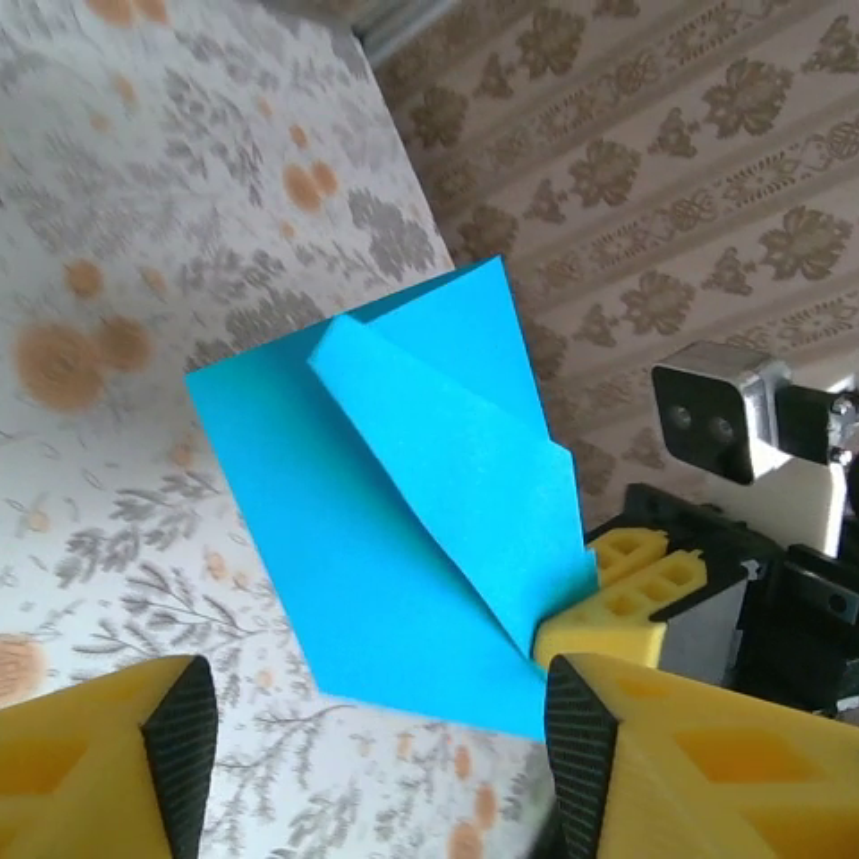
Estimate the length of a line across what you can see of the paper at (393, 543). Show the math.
Real span ≈ 9.4 cm
Edge pixels: (276, 588), (574, 476)
Span in the image = √((574 − 276)² + (588 − 476)²) = 318 px
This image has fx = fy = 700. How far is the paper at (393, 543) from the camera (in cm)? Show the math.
Depth = focal length × real span / span in the image = 700 × 9.4 / 318 = 20.7 cm
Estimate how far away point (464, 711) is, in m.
0.218
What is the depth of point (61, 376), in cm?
34.0
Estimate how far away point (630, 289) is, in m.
0.711
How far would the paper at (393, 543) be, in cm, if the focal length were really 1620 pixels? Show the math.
Depth = focal length × real span / span in the image = 1620 × 9.4 / 318 = 47.9 cm
